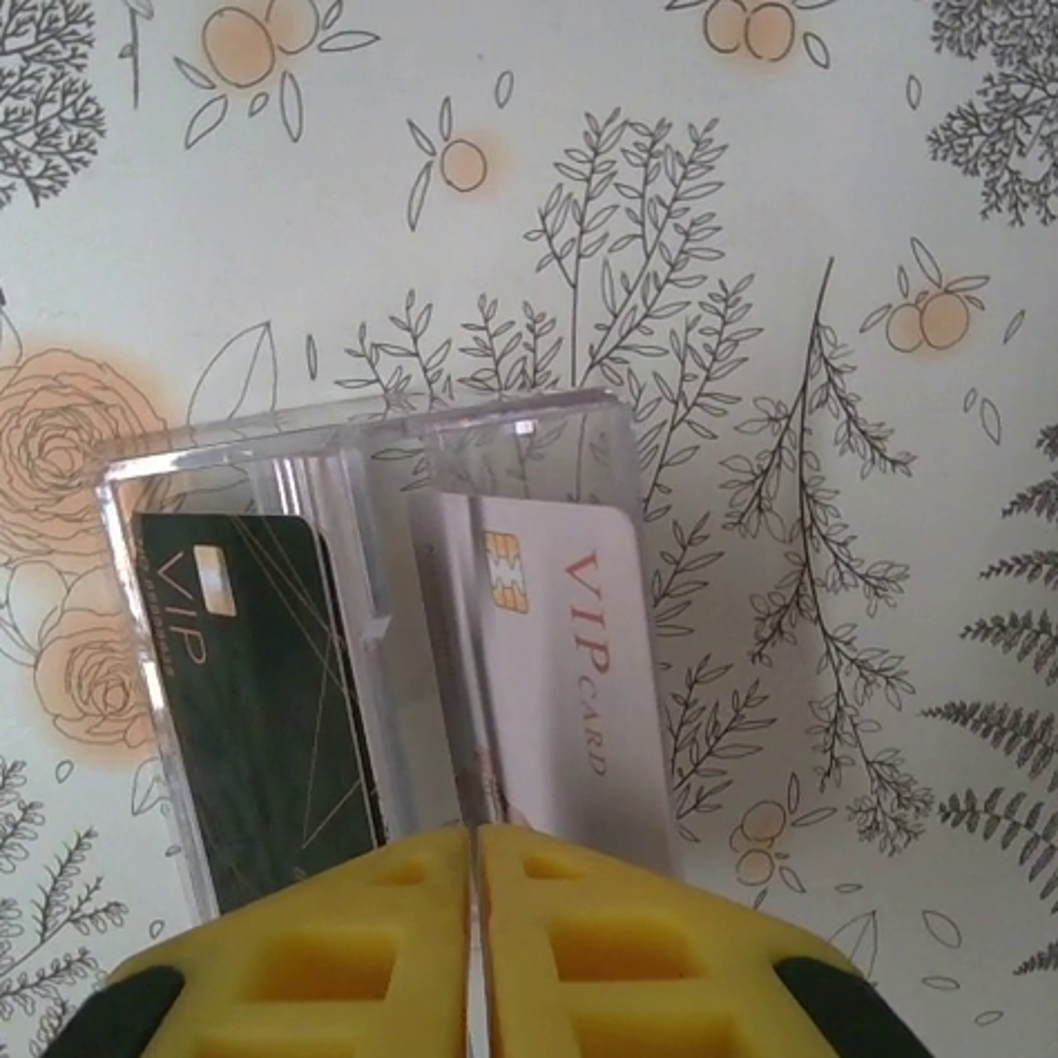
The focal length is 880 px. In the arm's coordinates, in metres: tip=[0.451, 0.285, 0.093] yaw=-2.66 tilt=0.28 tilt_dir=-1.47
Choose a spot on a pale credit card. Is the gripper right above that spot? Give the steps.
Pale credit card: pixel (572, 672)
Going straight down, the gripper lands at: (438, 695)
Offset right in the image ≈ 0.015 m
Offset up in the image ≈ 0.014 m
Image right, in the arm's axes = (cos(yaw), sin(yaw)) = (cos(-2.66), sin(-2.66)) = (-0.886, -0.463)
Image up, in the arm's axes = (-sin(yaw), cos(yaw)) = (0.463, -0.886)
Move = offset right × image right + offset up × image up = 0.015 × (-0.886, -0.463) + 0.014 × (0.463, -0.886) = (-0.007, -0.019) m
Goal = tip + move = (0.451, 0.285) + (-0.007, -0.019) = (0.444, 0.266) m
Length of the move = √((-0.007)² + (-0.019)²) = 0.02025 m
Lined up (within 0.02 m)? 0.02025 ≥ 0.02, so no
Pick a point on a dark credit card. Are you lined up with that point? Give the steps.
Dark credit card: pixel (262, 695)
Going straight down, the gripper lands at: (438, 695)
Offset right in the image ≈ -0.027 m
Offset up in the image ≈ 0.004 m
Image right, in the arm's axes = (cos(yaw), sin(yaw)) = (cos(-2.66), sin(-2.66)) = (-0.886, -0.463)
Image up, in the arm's axes = (-sin(yaw), cos(yaw)) = (0.463, -0.886)
Move = offset right × image right + offset up × image up = -0.027 × (-0.886, -0.463) + 0.004 × (0.463, -0.886) = (0.026, 0.009) m
Goal = tip + move = (0.451, 0.285) + (0.026, 0.009) = (0.477, 0.294) m
Length of the move = √(0.026² + 0.009²) = 0.028 m
Lined up (within 0.02 m)? 0.028 ≥ 0.02, so no
